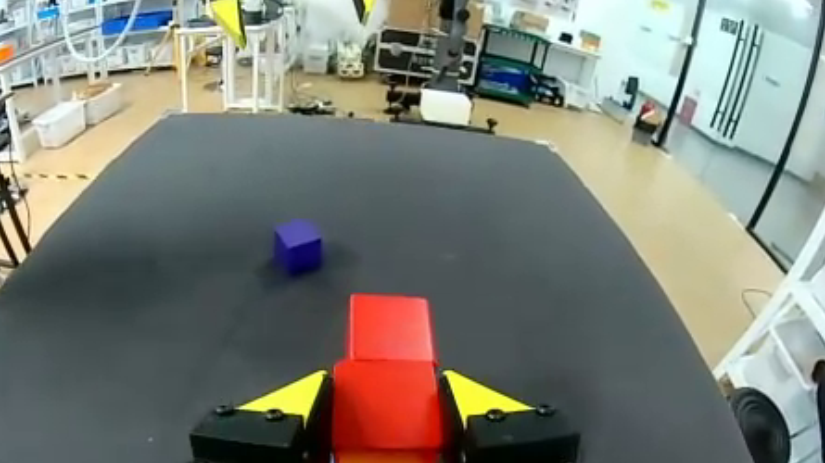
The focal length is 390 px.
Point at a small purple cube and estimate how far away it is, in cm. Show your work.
Location: (299, 239)
Opposite edges: (298, 221), (298, 273)
Size in pixels = 273 - 221 = 52 px
Physical size: about 4.3 cm
Depth = focal length * physical size / size in pixels = 390 * 4.3 / 52 = 32.2 cm
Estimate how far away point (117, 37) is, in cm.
312.7
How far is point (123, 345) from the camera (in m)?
0.23
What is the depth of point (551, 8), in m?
3.55
